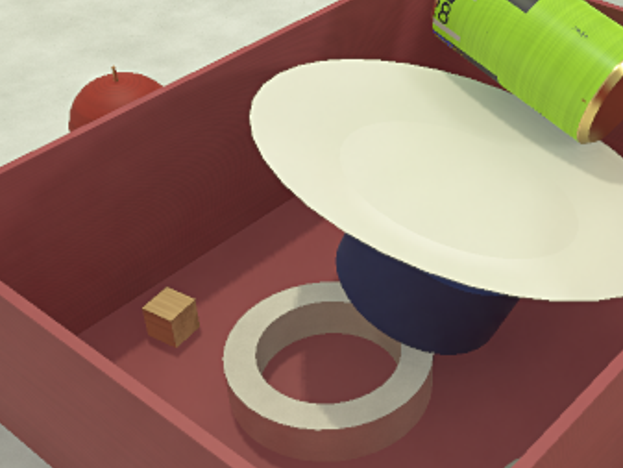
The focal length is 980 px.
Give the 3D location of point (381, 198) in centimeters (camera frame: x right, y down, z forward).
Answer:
(3.4, -1.7, 48.3)

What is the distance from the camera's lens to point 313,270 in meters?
0.600

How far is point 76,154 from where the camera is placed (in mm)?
517

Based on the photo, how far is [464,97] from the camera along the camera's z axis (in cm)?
59.2

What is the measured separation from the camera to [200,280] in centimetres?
59.9

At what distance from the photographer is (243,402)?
0.486 meters

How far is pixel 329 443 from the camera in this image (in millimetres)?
474

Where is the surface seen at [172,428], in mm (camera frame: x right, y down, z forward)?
(-50, 70, 356)

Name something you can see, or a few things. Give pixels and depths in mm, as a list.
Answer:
- plate (463, 180): 521 mm
- block (171, 317): 544 mm
- can (542, 41): 544 mm

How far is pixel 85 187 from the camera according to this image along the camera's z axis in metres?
0.530

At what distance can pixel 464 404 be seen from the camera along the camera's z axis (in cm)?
50.6
